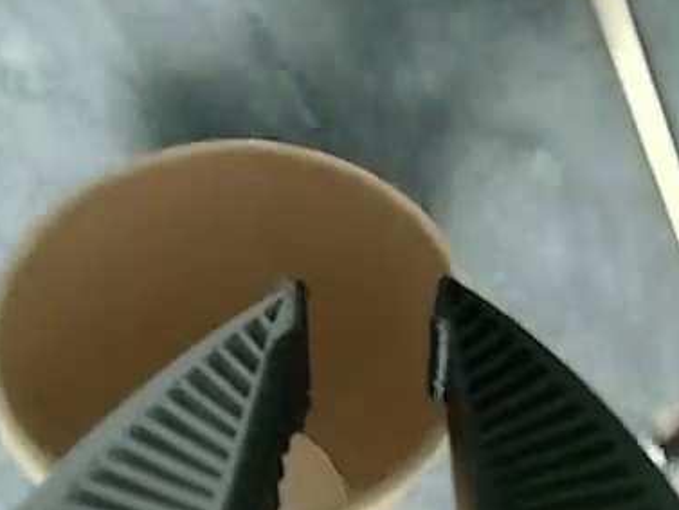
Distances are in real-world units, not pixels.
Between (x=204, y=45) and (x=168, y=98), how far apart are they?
0.039ft

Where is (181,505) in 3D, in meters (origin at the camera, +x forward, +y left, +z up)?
(0.089, 0.017, -0.026)

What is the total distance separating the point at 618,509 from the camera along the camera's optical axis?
0.280ft

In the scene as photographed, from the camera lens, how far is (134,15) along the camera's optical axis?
0.136m

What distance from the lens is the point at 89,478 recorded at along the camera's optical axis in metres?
0.092

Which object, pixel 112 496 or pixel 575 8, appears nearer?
pixel 112 496

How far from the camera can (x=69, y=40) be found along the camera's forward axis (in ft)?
0.450

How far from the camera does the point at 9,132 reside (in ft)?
0.480

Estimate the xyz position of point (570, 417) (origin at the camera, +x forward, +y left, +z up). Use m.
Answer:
(0.098, -0.027, -0.019)

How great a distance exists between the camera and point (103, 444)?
9.6cm

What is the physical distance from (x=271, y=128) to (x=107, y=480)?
7.8 cm

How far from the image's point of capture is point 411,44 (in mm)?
145

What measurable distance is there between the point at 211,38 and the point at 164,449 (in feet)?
0.242

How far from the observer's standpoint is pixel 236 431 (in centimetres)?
10.0

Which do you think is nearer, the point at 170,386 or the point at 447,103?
the point at 170,386

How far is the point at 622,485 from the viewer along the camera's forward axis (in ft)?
0.289

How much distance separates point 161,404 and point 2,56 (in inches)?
2.80

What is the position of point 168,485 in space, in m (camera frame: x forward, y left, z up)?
(0.091, 0.018, -0.025)

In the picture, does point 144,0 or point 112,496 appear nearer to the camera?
point 112,496

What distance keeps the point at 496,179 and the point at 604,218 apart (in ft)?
0.092

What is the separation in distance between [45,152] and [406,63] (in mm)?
67
